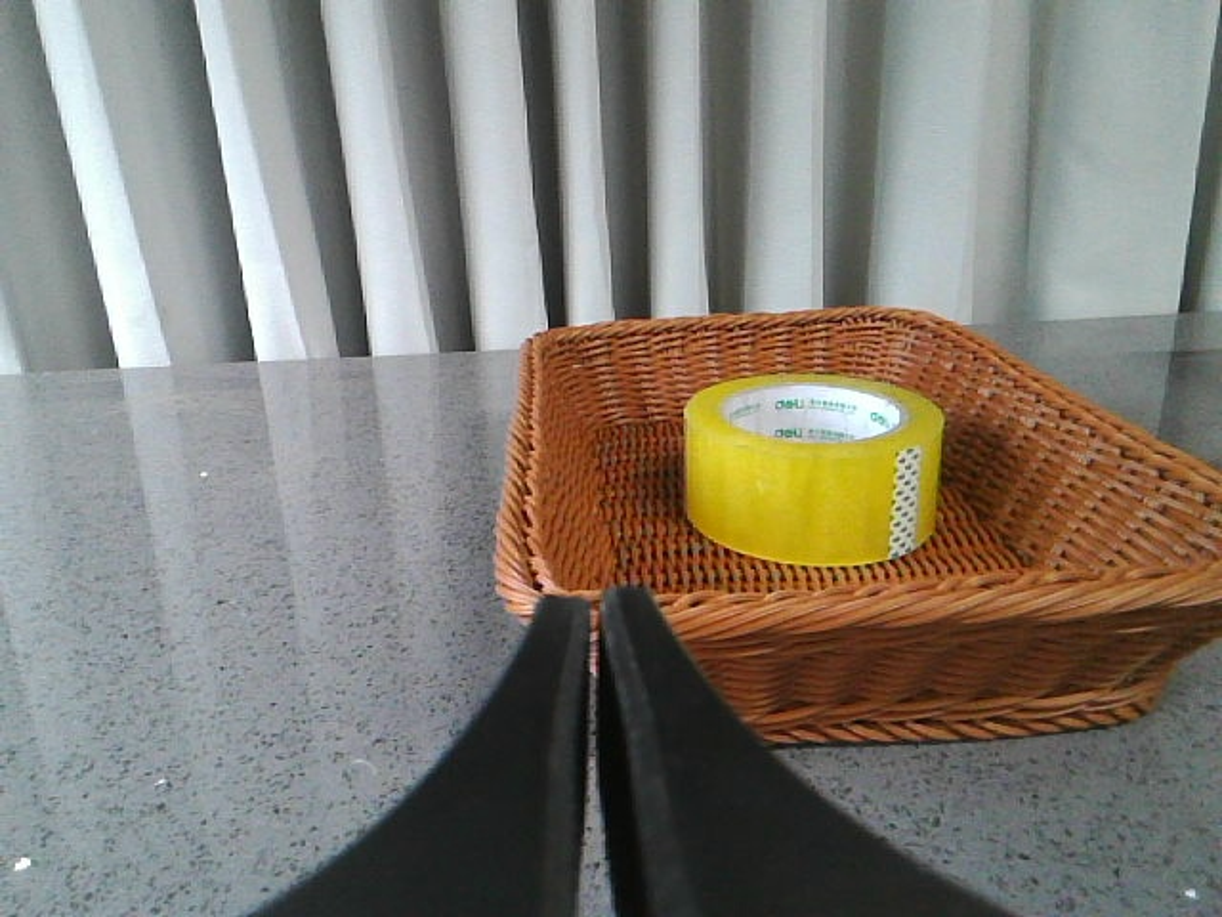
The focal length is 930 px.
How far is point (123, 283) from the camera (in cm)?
76.1
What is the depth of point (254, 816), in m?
0.29
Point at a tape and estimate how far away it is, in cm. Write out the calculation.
Pixel: (812, 469)
Opposite edges: (686, 469), (938, 469)
Size in pixels = 938 − 686 = 252 px
Actual size ≈ 10.7 cm
Depth = focal length × actual size / size in pixels = 930 × 10.7 / 252 = 39.5 cm
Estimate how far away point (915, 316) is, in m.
0.56
